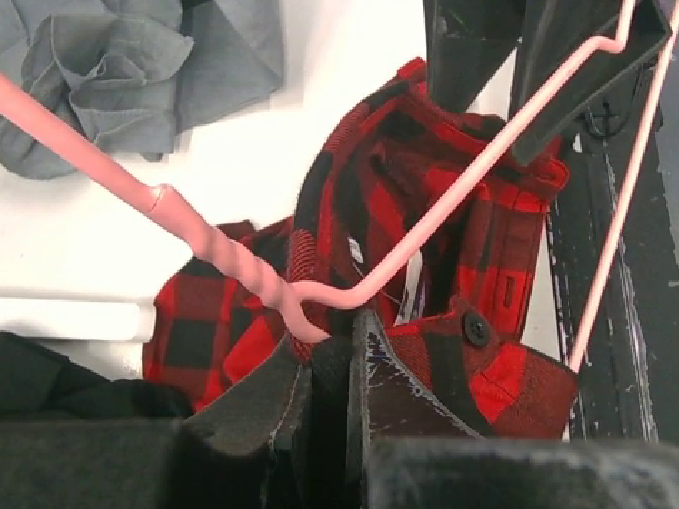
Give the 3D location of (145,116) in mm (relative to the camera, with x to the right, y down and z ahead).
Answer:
(-157, -112, 452)

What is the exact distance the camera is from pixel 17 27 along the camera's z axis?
1.481ft

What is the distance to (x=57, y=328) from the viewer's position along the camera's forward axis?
432 millimetres

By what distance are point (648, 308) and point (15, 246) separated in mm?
530

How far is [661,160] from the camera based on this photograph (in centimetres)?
49.2

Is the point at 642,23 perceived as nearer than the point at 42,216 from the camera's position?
Yes

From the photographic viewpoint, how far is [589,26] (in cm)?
21.1

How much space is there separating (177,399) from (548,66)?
347 millimetres

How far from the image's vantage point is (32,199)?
47.5 centimetres

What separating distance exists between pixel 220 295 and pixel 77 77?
19.3cm

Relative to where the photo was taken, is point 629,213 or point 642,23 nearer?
point 642,23

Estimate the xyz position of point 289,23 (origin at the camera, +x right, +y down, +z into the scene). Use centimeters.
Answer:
(-4.8, -22.1, 52.4)

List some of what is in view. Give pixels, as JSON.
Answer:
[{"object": "hanger", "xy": [220, 245]}]

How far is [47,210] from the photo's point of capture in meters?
0.473

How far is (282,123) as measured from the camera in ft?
1.637

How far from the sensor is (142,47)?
458 mm

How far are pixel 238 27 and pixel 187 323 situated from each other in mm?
234
